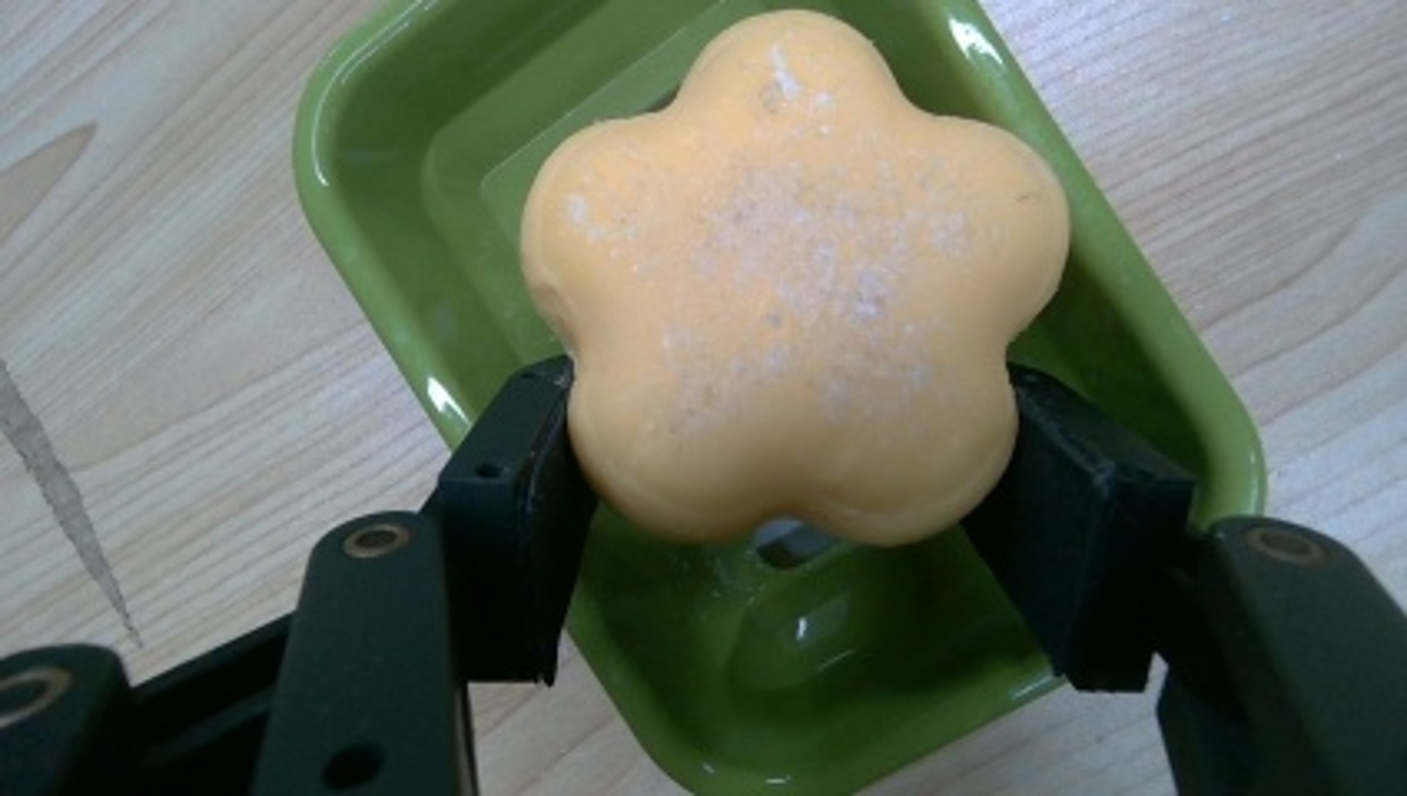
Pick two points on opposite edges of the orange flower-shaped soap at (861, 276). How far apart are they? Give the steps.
Real size ≈ 5.8 cm
Edges: (525, 271), (1056, 280)
Size in the image = √((1056 - 525)² + (280 - 271)²) = 531 px
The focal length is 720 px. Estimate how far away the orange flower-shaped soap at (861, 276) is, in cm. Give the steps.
Distance = focal length × real size / size in the image = 720 × 5.8 / 531 = 7.9 cm
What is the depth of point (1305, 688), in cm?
5.1
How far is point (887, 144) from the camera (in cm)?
7.6
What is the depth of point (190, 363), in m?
0.149
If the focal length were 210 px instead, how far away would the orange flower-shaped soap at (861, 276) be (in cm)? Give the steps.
Distance = focal length × real size / size in the image = 210 × 5.8 / 531 = 2.3 cm
